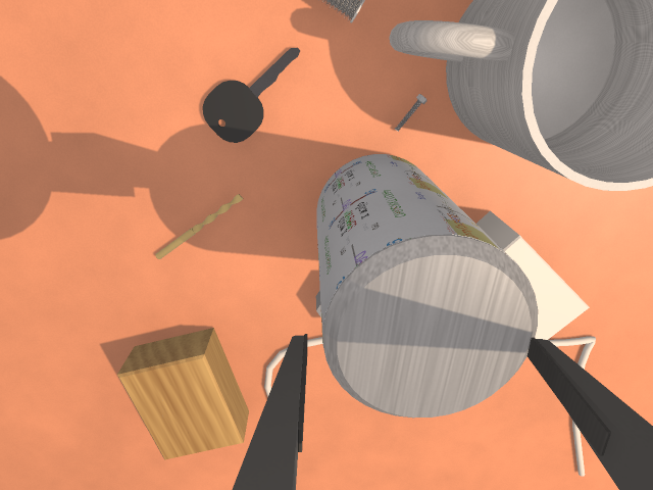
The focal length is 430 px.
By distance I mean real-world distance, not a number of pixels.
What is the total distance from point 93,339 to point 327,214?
0.179 m

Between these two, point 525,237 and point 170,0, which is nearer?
point 170,0

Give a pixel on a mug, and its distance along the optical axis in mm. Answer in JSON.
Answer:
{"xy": [568, 83], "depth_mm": 214}

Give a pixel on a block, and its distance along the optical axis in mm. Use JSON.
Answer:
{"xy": [186, 393], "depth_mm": 249}

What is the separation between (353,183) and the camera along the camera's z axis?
0.619ft

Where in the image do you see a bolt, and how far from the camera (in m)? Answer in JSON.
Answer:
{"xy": [411, 111], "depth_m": 0.217}

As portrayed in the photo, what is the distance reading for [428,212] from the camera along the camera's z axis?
13.7 cm

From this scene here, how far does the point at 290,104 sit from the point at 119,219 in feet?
0.370

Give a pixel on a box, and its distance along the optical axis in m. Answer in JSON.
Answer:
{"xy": [541, 277], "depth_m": 0.217}

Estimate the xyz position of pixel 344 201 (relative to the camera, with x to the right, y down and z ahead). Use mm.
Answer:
(7, -18, 177)

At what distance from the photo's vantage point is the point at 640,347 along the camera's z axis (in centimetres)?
28.5

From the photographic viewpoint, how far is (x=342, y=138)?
22.4cm

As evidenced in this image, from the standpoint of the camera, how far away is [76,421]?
0.954 feet

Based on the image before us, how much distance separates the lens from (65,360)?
0.891ft

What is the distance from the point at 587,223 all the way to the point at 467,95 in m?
0.118

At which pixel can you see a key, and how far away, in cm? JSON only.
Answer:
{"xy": [242, 102], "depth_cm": 21.2}

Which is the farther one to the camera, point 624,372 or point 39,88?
point 624,372

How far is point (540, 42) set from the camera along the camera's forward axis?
206 millimetres

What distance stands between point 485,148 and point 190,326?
19.9cm

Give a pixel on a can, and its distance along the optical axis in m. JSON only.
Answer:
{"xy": [415, 293], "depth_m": 0.121}

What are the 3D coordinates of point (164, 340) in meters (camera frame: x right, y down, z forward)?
(-0.099, 0.059, 0.265)

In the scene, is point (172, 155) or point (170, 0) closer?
point (170, 0)

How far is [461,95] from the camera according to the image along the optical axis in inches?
7.79
